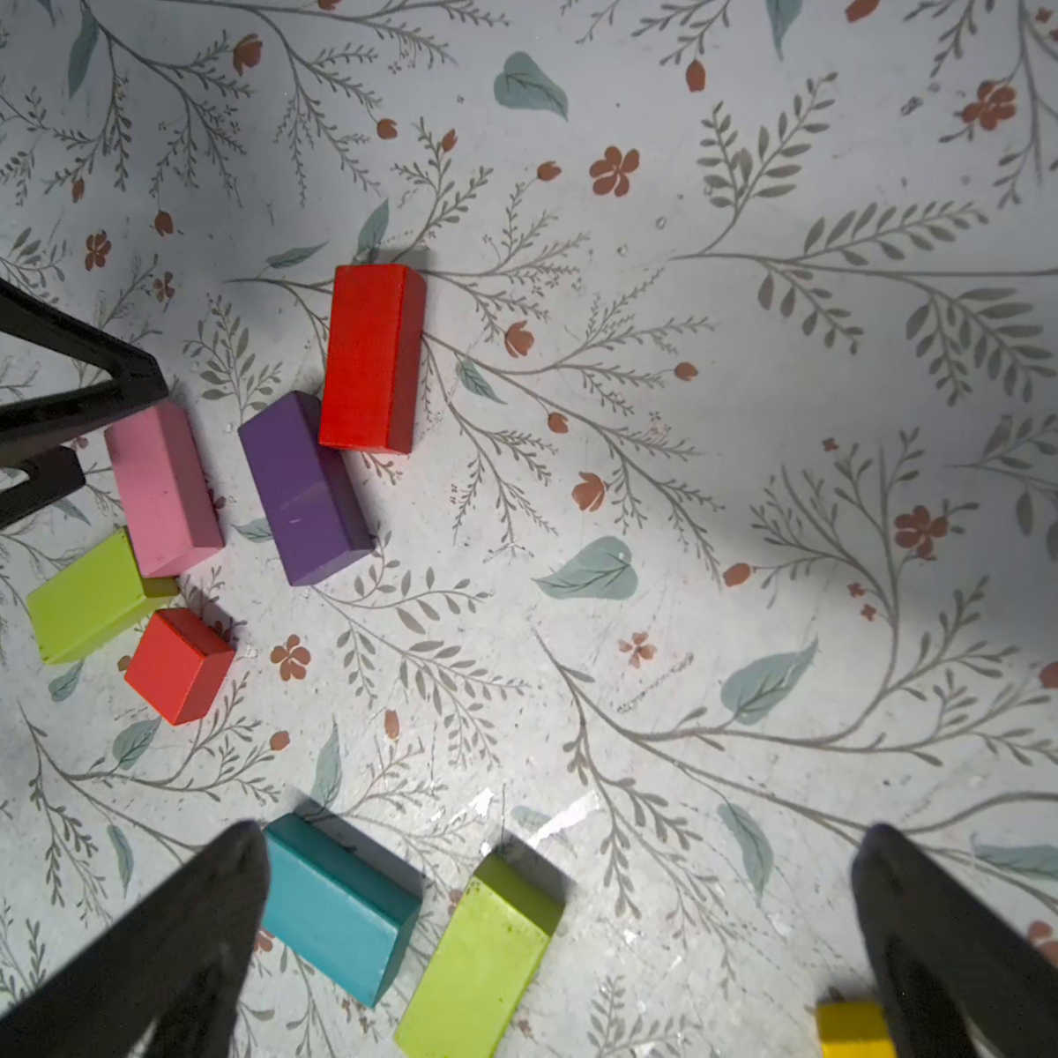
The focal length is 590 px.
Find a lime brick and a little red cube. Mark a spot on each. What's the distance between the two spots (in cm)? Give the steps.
Lime brick: pixel (479, 953), depth ≈ 18.3 cm
Little red cube: pixel (179, 664), depth ≈ 22.2 cm
Offset in the image plane ≈ 13.9 cm
Depth offset = 22.2 − 18.3 = 3.9 cm
Total distance = √(offset in the image plane² + depth offset²) = √(13.9² + 3.9²) = 14.4 cm
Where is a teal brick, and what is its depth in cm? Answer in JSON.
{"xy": [333, 906], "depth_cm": 19.8}
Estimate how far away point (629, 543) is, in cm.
19.2
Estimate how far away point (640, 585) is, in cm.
19.0
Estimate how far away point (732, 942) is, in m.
0.18
